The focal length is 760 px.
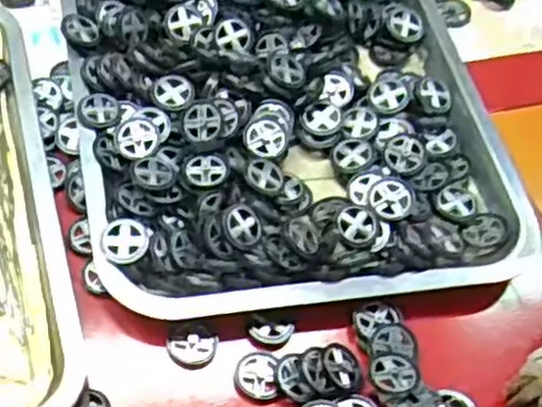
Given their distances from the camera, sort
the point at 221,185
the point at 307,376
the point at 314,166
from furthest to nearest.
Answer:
1. the point at 314,166
2. the point at 221,185
3. the point at 307,376

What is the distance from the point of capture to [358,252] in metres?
0.451

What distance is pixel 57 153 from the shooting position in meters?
0.469

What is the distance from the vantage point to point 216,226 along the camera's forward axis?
434 mm

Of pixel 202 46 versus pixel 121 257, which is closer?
pixel 121 257

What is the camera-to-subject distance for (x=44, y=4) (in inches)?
21.80

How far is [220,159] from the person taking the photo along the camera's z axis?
1.507ft

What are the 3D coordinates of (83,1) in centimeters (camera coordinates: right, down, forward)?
(-12.6, -13.5, 51.4)

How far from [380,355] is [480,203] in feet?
0.432

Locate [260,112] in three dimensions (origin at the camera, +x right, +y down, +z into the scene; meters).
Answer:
(-0.008, -0.057, 0.498)

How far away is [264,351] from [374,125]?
0.582ft

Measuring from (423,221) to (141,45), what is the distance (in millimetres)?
212

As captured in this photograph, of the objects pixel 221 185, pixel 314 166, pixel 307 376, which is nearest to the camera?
pixel 307 376

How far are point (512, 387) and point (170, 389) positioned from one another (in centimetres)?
18.0

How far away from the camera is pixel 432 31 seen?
0.558m

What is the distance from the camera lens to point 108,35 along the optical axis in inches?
19.82

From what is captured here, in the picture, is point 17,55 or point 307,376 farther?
point 17,55

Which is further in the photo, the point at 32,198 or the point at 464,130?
the point at 464,130

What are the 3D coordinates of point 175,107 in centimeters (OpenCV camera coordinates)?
(-6.0, -6.0, 48.1)

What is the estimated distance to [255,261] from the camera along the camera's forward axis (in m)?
0.432

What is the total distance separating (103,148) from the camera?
45.5 centimetres

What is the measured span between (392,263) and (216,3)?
223 millimetres

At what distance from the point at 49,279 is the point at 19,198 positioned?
0.068 meters
